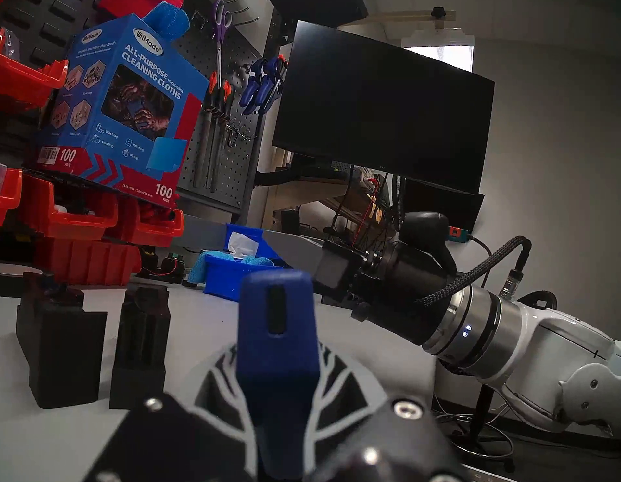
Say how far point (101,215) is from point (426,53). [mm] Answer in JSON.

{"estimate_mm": 1375}

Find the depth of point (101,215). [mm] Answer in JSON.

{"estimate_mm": 429}

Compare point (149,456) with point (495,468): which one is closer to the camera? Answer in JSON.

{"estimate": "point (149,456)"}

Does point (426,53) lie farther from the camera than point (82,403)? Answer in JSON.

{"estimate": true}

